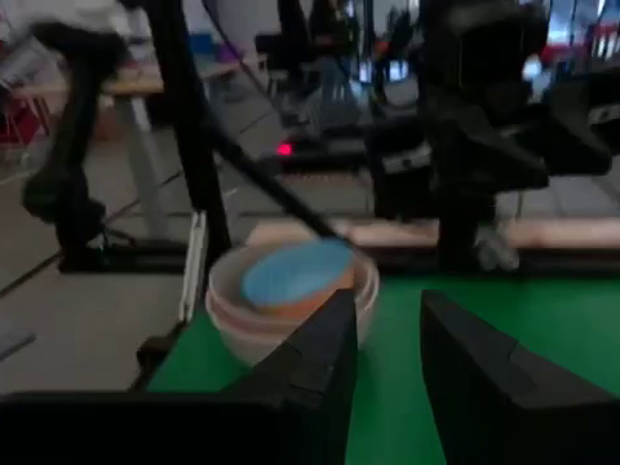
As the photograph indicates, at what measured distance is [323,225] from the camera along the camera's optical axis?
1.934 ft

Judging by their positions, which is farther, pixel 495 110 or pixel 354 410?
pixel 354 410

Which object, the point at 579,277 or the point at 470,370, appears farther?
the point at 579,277

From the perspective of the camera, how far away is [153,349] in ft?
1.71

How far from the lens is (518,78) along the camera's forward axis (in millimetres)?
274

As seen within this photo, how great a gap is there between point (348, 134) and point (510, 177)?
2.927ft

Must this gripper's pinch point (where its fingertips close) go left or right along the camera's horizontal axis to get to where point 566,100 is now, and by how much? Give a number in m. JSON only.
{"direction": "right", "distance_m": 0.139}

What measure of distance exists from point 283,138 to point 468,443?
102.4 cm

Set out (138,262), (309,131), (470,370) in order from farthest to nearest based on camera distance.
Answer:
(309,131), (138,262), (470,370)

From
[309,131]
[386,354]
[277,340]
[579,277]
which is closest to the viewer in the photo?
[277,340]

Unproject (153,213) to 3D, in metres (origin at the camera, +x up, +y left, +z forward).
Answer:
(0.113, 0.940, 2.625)

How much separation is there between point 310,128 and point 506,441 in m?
1.08

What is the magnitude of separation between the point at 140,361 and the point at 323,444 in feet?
1.67

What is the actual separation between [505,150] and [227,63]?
2.82 metres

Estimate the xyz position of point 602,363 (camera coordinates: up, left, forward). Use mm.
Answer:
(-139, -311, 418)

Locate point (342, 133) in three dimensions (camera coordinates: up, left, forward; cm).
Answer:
(25.3, -8.6, 107.8)

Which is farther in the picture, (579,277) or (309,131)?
(309,131)

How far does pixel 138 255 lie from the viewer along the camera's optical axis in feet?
2.35

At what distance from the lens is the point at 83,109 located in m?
0.68

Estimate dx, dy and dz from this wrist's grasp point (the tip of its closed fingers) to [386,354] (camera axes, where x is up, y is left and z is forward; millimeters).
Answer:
(-118, -67, 358)

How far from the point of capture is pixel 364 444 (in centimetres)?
36.9

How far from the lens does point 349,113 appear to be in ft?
3.90

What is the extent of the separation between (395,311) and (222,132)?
32.7cm

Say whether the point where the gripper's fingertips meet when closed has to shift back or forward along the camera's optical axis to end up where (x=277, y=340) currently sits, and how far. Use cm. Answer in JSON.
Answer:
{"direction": "forward", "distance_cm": 26.5}

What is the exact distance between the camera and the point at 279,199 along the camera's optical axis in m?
0.59

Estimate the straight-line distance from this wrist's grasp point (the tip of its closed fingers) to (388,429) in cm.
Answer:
32.2

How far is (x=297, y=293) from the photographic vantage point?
1.329 feet
